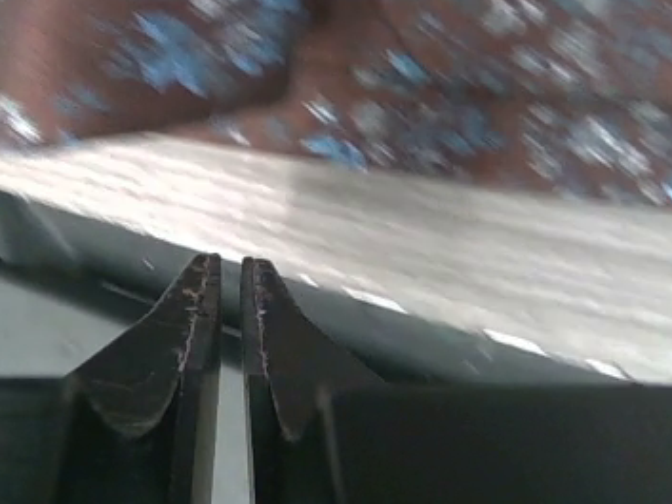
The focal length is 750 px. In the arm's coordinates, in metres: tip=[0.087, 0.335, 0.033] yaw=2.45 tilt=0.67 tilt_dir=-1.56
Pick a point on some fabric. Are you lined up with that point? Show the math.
Fabric: pixel (613, 44)
Where the gripper would land, going straight down: (273, 241)
Error right in the picture: about 0.062 m
Error up in the picture: about 0.051 m
Picture right, in the arm's axes = (cos(yaw), sin(yaw)) = (cos(2.45), sin(2.45)) = (-0.770, 0.638)
Picture up, in the arm's axes = (-sin(yaw), cos(yaw)) = (-0.638, -0.770)
Move = error right * picture right + error up * picture up = 0.062 * (-0.770, 0.638) + 0.051 * (-0.638, -0.770) = (-0.080, 0.000) m
New position = tip + move = (0.087, 0.335) + (-0.080, 0.000) = (0.007, 0.335) m
Distance to move = sqrt((-0.080)^2 + 0.000^2) = 0.080 m
Lined up (within 0.02 m)? 0.080 >= 0.02, so no
